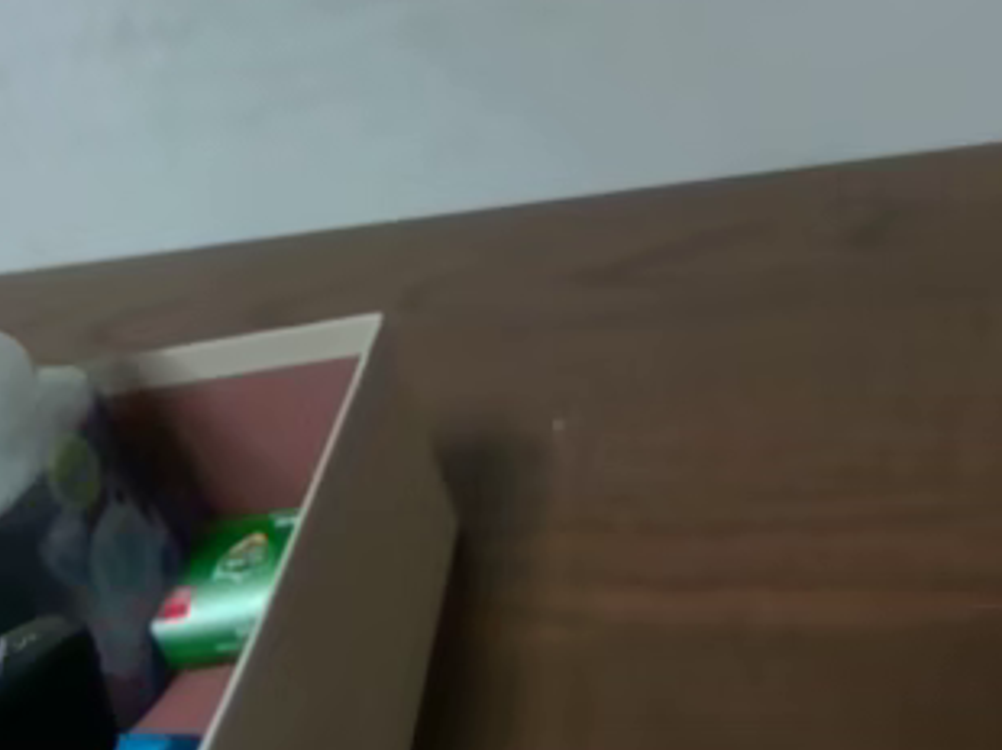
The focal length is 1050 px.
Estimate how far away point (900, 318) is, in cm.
45.1
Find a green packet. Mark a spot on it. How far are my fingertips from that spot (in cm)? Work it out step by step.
Where the fingertips would meet: at (592, 720), depth ~ 9.5 cm
Green packet: at (205, 619), depth ~ 33.9 cm
Ahead = object depth - fingertip depth = 33.9 - 9.5 = 24.4 cm
Right of the fingertips ~ -12.6 cm
Down from the fingertips ~ 5.7 cm
Total distance = sqrt(ahead**2 + right**2 + down**2) = sqrt(24.4**2 + (-12.6)**2 + 5.7**2) = 28.0 cm
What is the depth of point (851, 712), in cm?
28.7
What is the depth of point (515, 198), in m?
0.647
